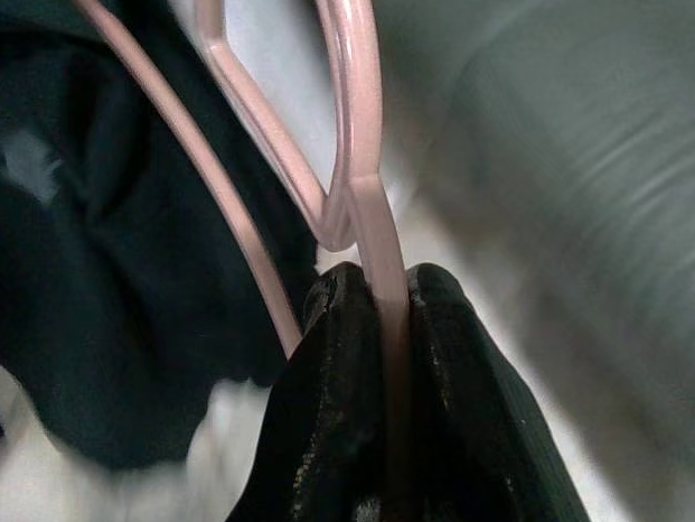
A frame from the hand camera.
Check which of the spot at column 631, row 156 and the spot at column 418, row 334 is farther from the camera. The spot at column 631, row 156.
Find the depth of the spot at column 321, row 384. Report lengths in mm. 62 mm.
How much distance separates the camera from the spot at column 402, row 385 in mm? 72 mm.
